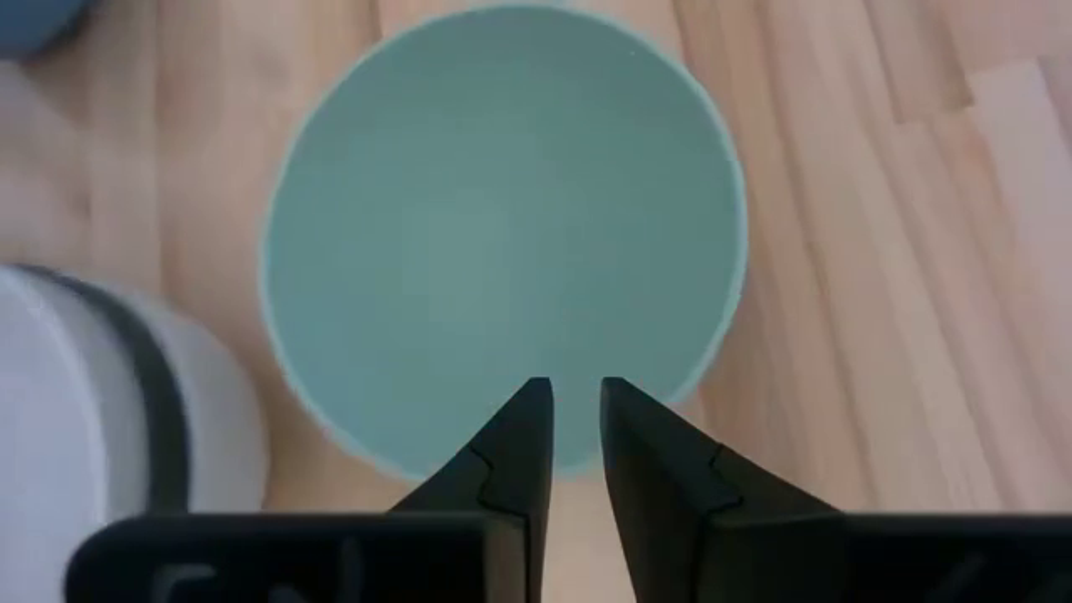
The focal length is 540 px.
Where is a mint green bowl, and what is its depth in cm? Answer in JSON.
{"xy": [503, 237], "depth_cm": 20.5}
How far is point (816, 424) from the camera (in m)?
0.20
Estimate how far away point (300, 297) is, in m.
0.18
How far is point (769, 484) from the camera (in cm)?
6.5
